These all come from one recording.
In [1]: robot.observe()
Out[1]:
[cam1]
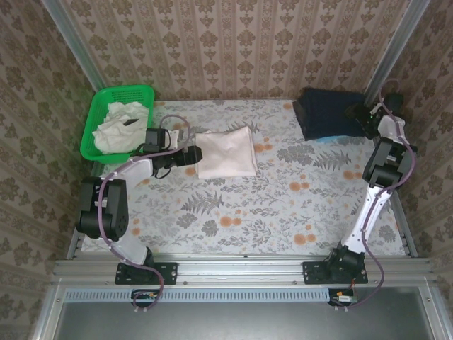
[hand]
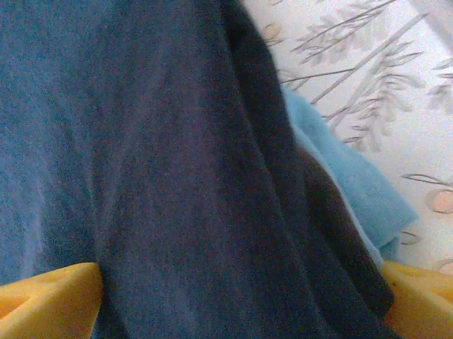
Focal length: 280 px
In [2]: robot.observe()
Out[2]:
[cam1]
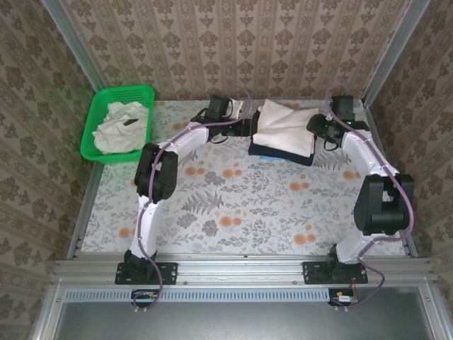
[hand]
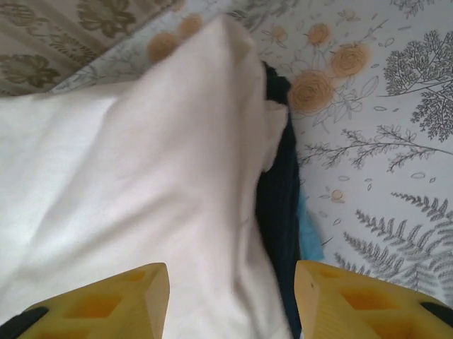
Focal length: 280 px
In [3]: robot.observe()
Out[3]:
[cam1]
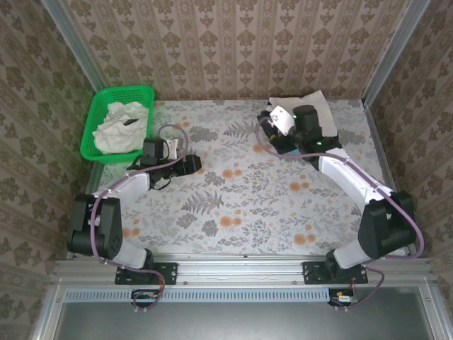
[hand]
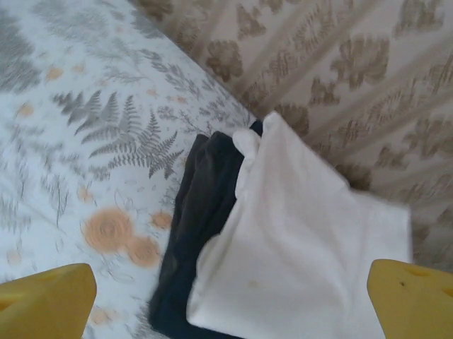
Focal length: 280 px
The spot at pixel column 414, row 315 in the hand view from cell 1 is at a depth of seven centimetres.
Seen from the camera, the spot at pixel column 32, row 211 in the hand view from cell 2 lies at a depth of twenty centimetres.
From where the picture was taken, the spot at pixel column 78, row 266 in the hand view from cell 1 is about nine centimetres away.
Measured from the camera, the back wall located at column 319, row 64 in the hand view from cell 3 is thirty-six centimetres away.
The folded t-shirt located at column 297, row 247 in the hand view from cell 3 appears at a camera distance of twenty-six centimetres.
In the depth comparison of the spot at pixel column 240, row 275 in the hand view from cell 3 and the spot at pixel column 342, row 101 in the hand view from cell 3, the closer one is the spot at pixel column 240, row 275 in the hand view from cell 3.
